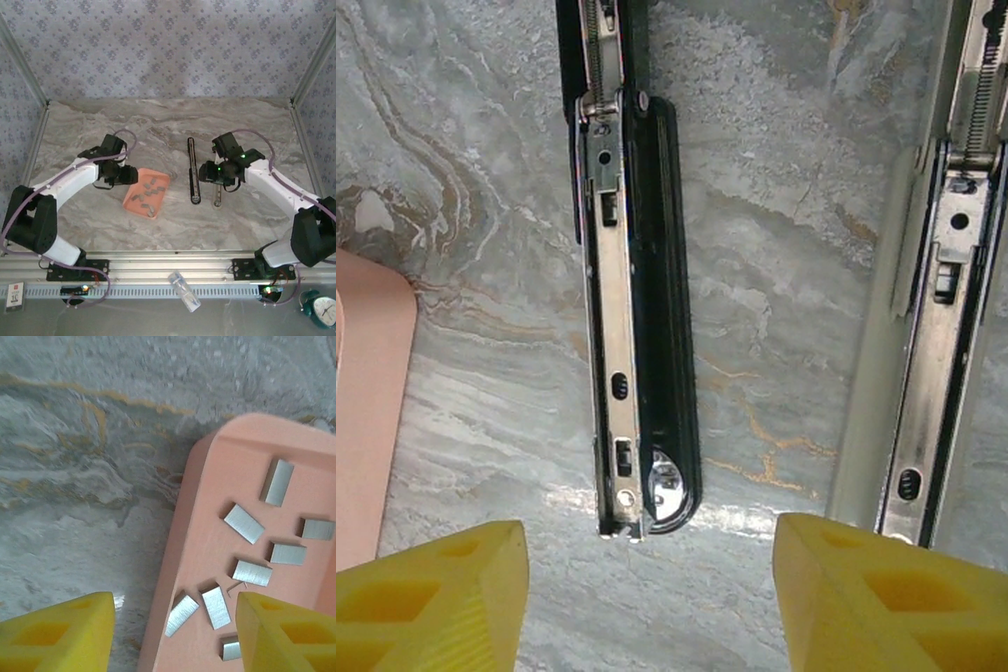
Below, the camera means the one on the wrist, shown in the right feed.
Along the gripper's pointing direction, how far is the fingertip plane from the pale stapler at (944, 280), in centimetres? 6.4 cm
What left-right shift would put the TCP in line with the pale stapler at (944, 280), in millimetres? right 77 mm
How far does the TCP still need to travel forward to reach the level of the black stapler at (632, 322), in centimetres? 8.5 cm
